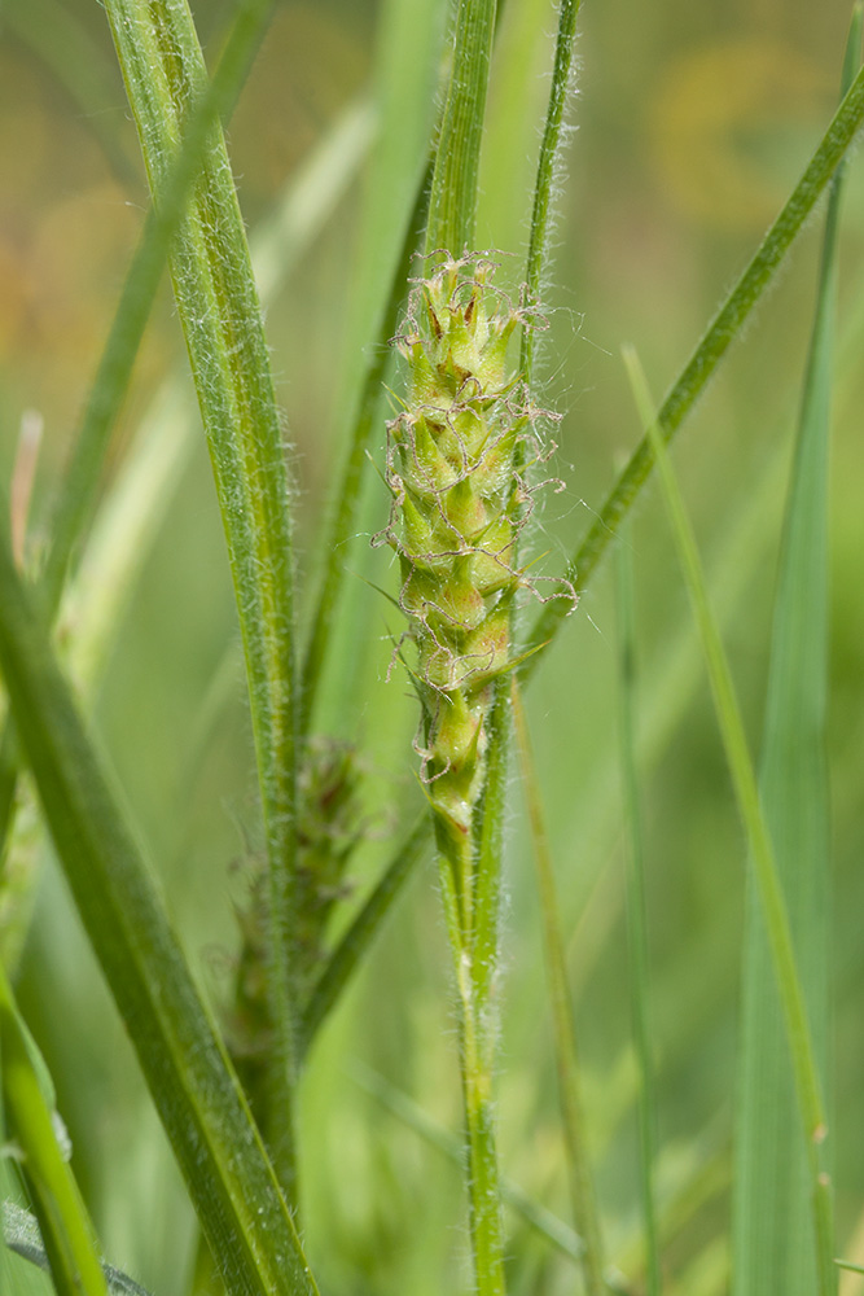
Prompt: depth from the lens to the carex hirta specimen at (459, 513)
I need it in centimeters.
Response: 6.8 centimeters

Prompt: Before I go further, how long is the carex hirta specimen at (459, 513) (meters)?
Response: 0.024 meters

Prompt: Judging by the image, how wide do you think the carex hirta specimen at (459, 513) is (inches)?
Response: 0.2 inches

